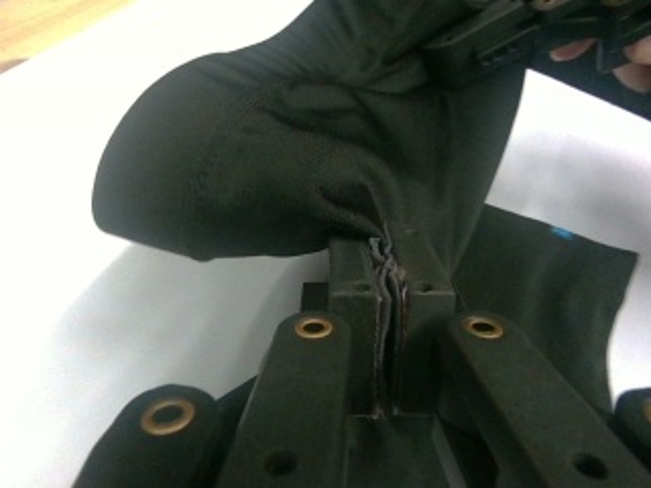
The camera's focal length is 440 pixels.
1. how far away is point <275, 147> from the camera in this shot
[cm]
It's about 11.6 cm away.
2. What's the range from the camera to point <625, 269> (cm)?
Looks like 25.7 cm.
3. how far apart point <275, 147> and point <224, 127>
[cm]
roughly 1.4 cm
